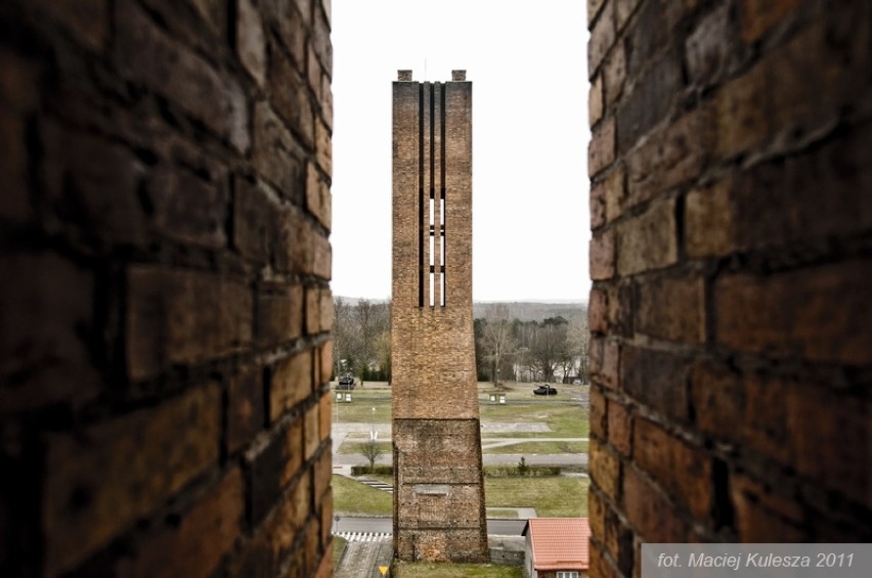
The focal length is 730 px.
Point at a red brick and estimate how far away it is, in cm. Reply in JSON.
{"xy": [124, 472], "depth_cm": 56.1}
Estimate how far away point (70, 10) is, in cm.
55.4
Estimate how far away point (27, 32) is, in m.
0.55
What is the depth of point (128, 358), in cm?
56.2
